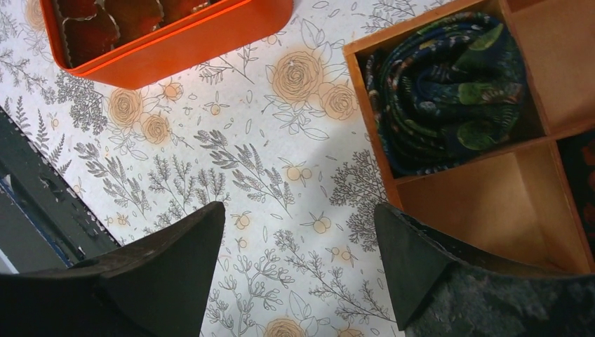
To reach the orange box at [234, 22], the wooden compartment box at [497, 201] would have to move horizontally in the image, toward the left.
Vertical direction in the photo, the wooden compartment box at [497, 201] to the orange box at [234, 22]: up.
